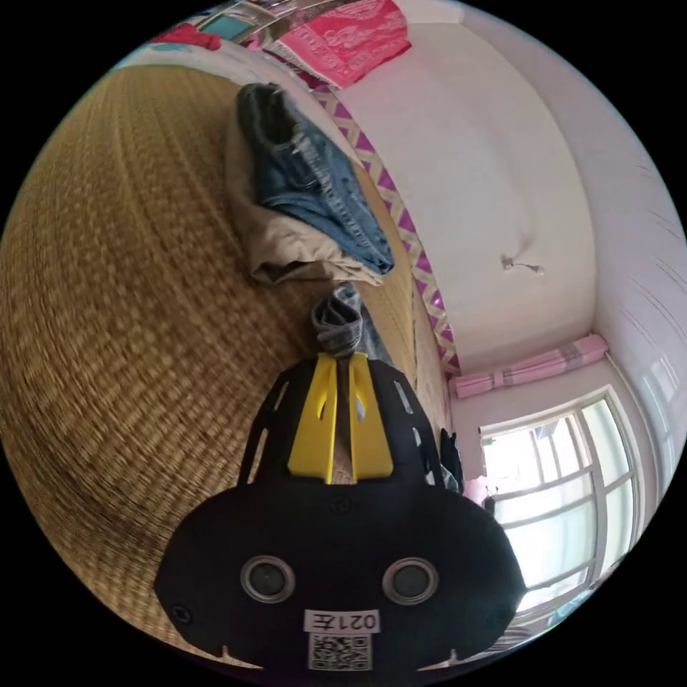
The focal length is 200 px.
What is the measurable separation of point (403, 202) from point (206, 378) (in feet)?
7.047

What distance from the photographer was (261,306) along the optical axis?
0.618 ft

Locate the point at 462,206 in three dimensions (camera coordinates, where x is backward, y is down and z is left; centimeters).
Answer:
(-145.7, -138.5, -112.3)

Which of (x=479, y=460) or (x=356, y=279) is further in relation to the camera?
(x=479, y=460)

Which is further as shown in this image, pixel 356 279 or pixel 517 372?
pixel 517 372

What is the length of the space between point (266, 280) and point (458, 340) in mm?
2638

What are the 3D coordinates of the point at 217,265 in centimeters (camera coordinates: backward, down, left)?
(-15.0, -7.6, 11.6)

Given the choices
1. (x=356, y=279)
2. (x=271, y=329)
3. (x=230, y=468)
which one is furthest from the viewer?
(x=356, y=279)

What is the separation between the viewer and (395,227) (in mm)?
1652

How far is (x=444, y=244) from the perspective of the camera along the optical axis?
1743 mm

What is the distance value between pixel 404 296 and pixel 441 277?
1338mm

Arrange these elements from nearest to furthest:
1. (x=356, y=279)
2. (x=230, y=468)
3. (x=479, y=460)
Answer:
(x=230, y=468) → (x=356, y=279) → (x=479, y=460)

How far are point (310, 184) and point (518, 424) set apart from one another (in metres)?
2.795

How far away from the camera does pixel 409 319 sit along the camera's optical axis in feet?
2.993

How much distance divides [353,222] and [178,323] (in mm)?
252

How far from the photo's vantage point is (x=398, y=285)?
2.963 ft

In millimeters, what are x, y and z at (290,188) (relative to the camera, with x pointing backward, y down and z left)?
(-160, -162, 55)

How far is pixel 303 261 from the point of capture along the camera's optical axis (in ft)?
0.753

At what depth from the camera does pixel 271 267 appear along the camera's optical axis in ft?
0.605

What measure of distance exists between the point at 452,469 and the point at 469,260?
193.6 cm

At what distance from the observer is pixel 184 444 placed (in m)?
0.099

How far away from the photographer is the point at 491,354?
230.1cm

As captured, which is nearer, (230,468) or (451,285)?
(230,468)
